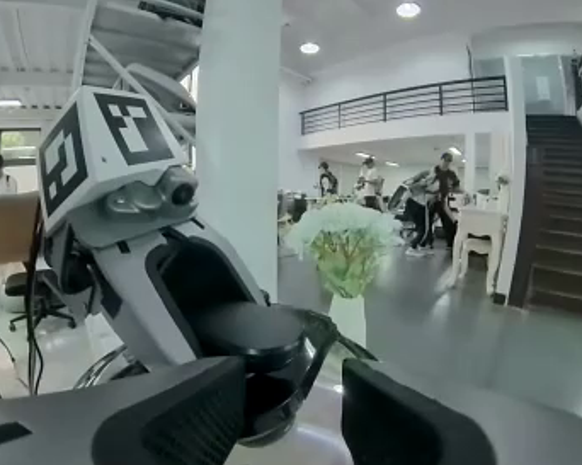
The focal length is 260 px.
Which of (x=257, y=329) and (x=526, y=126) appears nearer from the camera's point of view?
(x=257, y=329)

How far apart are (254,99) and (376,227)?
0.787 m

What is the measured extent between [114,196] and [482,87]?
7.036m

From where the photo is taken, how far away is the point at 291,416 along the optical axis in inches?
5.26

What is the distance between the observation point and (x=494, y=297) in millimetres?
1837

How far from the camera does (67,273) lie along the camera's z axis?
0.131 meters

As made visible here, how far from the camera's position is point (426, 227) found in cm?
397.5

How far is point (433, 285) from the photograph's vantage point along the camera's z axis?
237.3 cm

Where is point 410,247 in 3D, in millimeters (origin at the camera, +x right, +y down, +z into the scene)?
(1965, 249, 3997)

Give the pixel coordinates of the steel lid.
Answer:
(285, 464)

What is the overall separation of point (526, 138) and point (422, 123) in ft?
15.028

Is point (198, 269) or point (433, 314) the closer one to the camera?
point (198, 269)

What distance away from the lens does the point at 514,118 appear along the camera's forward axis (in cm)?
160.6

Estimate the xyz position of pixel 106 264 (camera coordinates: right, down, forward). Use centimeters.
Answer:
(-10.0, 1.7, 12.3)

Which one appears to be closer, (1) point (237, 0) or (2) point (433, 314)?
(1) point (237, 0)

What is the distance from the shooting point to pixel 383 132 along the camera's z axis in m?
6.264

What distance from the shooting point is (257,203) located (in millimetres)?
965

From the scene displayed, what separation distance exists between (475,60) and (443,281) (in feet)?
19.804
